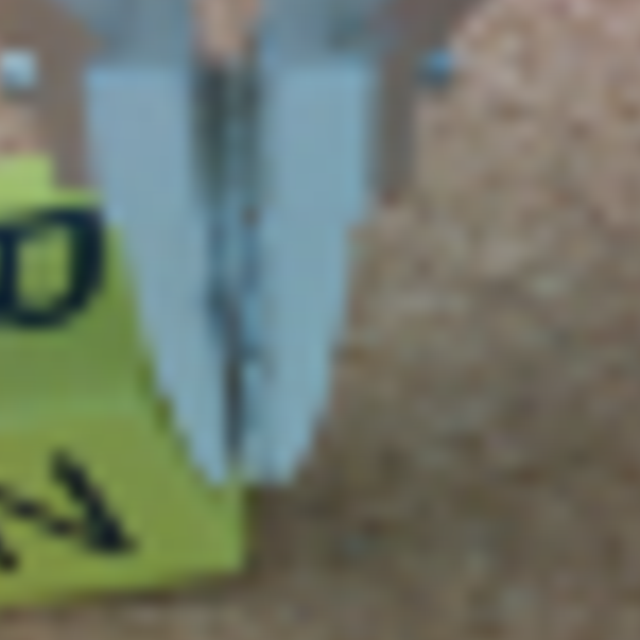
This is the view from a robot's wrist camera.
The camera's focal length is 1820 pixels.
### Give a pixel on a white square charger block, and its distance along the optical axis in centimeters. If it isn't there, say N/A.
N/A

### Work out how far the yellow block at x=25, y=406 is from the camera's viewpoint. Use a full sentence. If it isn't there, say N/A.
The distance from the camera to the yellow block at x=25, y=406 is 18.2 cm.

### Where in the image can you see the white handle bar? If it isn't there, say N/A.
N/A

